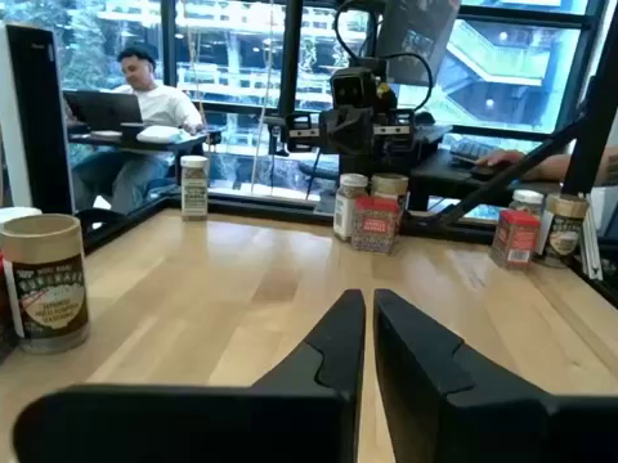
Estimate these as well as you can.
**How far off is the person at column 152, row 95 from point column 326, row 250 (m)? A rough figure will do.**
2.3

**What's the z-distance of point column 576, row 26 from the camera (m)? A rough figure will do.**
2.9

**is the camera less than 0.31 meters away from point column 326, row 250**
No

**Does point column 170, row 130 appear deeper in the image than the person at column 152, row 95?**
No

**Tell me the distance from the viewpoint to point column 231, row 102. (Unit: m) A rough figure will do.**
3.3

